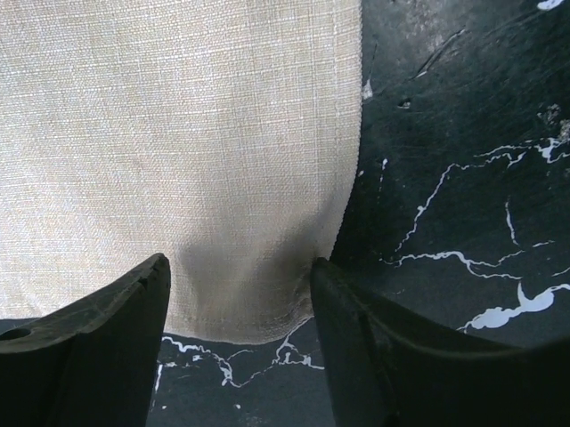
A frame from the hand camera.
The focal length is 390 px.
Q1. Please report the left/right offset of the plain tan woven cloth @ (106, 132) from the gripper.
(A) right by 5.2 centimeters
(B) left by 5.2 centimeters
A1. B

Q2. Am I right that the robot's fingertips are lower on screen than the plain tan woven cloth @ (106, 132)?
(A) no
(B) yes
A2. B

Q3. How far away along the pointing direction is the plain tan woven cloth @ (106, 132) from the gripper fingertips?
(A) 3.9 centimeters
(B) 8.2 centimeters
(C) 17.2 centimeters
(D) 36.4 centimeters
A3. A

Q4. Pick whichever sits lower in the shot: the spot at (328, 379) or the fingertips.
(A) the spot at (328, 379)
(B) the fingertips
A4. A

